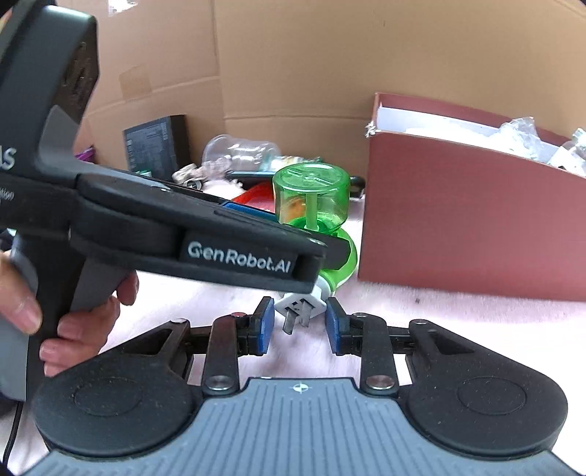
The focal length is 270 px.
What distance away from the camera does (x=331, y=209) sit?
133 millimetres

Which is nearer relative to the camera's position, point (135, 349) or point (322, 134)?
point (135, 349)

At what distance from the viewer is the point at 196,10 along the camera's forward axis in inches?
10.87

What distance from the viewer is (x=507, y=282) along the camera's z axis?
6.16 inches

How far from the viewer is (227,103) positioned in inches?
13.82

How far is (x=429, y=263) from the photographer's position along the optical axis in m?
0.166

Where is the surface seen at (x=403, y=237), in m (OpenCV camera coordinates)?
(0.071, 0.004, 0.159)

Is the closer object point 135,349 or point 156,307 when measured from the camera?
point 135,349

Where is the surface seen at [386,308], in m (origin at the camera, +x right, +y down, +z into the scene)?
(0.067, 0.054, 0.175)

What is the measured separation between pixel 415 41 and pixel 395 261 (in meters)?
0.257

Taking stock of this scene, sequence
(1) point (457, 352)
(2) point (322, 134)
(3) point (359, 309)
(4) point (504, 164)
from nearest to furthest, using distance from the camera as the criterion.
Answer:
(1) point (457, 352) < (4) point (504, 164) < (3) point (359, 309) < (2) point (322, 134)

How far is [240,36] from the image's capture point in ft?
0.945

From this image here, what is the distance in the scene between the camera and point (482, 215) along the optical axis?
13.4 centimetres

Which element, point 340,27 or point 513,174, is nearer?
point 513,174

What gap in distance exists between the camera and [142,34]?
12.10 inches

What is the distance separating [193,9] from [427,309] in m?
0.456

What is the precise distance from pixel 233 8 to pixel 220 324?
376 millimetres

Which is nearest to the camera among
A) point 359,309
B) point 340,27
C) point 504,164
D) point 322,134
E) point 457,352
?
point 457,352

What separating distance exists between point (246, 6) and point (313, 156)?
0.762ft

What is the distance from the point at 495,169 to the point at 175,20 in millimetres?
438

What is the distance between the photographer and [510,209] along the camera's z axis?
12.5 centimetres

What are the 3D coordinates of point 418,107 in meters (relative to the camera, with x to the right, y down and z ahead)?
(0.152, -0.146, 0.271)

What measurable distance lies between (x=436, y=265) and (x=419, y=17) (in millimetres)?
277
